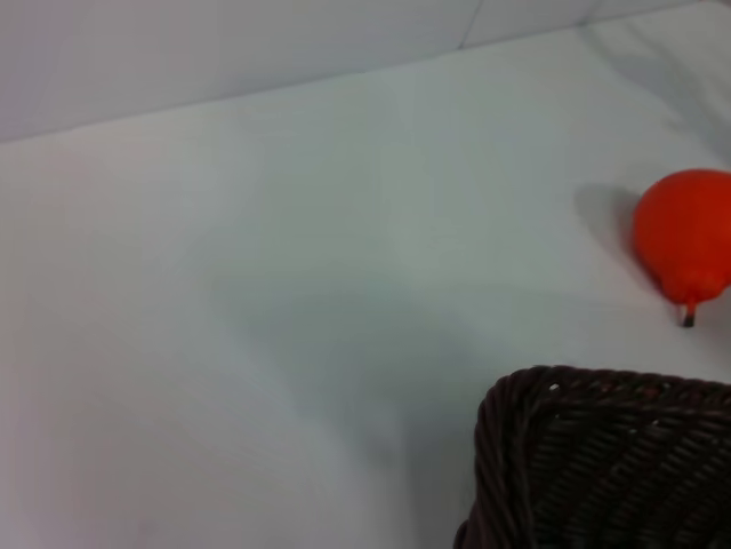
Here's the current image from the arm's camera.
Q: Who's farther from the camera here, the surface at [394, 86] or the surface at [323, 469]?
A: the surface at [394, 86]
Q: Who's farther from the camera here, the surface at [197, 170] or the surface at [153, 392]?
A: the surface at [197, 170]
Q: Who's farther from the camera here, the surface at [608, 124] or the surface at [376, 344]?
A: the surface at [608, 124]
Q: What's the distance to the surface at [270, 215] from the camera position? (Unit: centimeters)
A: 40 cm
